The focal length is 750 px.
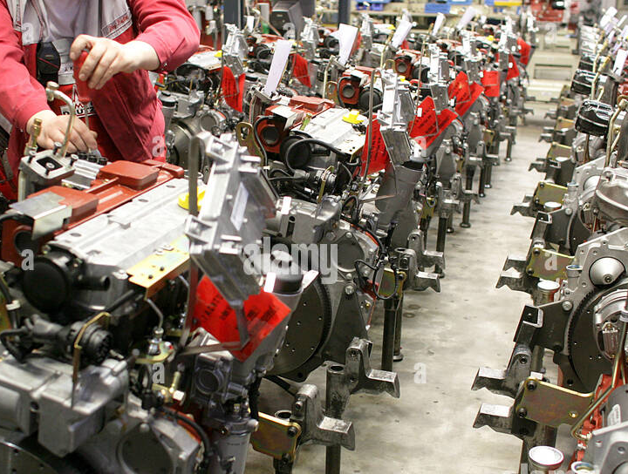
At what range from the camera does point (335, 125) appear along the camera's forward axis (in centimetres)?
375

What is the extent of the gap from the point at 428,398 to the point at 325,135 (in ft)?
4.71

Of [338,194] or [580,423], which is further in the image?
[338,194]

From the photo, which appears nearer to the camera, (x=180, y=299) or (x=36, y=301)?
(x=36, y=301)

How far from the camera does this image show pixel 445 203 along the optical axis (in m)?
5.70

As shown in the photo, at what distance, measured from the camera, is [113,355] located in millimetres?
1713

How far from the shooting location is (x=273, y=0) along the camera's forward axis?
882cm

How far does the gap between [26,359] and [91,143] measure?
2.68 feet

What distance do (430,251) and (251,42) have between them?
2703 millimetres

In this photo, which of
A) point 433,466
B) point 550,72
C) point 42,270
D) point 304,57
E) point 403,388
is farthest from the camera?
point 550,72

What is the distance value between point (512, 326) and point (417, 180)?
1357 millimetres

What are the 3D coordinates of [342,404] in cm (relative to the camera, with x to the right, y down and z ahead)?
(12, 69, 302)

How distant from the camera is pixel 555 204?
543 centimetres

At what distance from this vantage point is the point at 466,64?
21.8 feet

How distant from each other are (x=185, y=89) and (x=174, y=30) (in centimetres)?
327

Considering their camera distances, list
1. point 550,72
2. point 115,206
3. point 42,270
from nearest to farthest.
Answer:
point 42,270
point 115,206
point 550,72

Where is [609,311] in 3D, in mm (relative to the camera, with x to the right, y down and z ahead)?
(1089, 278, 2794)

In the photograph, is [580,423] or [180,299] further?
[580,423]

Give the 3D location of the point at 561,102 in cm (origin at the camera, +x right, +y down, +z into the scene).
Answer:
(313, -169, 982)

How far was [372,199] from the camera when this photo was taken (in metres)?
3.81

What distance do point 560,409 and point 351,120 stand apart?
6.28 ft

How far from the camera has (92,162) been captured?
2.26m

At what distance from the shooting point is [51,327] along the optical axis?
1.69 m
